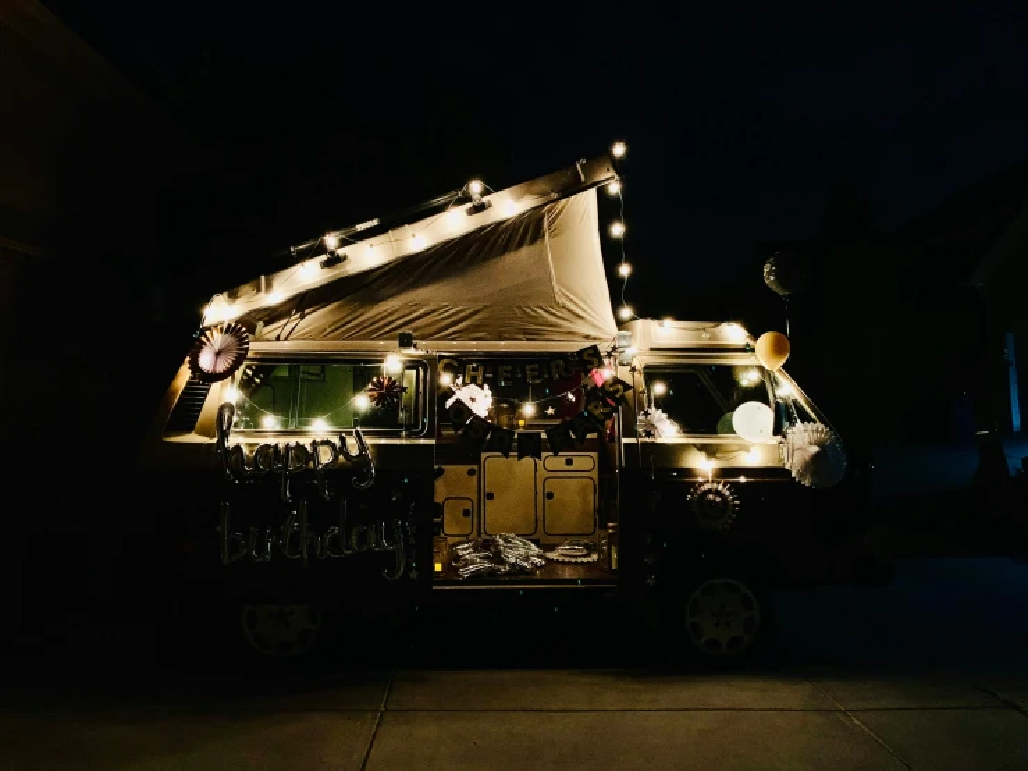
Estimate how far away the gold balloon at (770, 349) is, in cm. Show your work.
Edges: (772, 331), (772, 371)
Real span: about 31.2 cm
Span in the image = 371 - 331 = 40 px
Focal length: about 760 px
Distance from the camera = focal length * real span / span in the image = 760 * 31.2 / 40 = 592.8 cm
